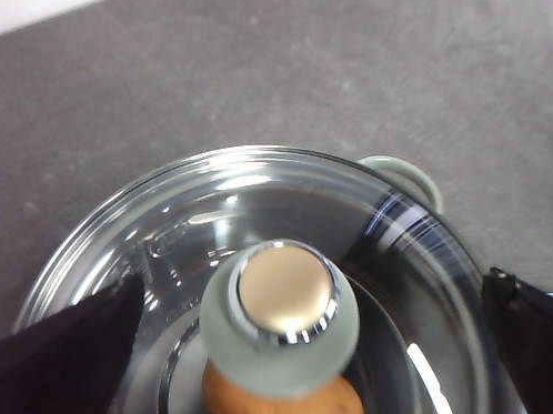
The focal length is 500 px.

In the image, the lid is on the right.
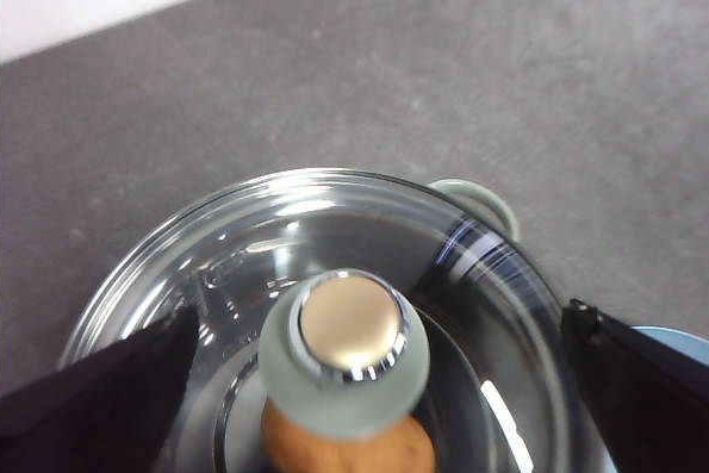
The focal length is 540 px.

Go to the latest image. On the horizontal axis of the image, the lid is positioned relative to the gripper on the right.
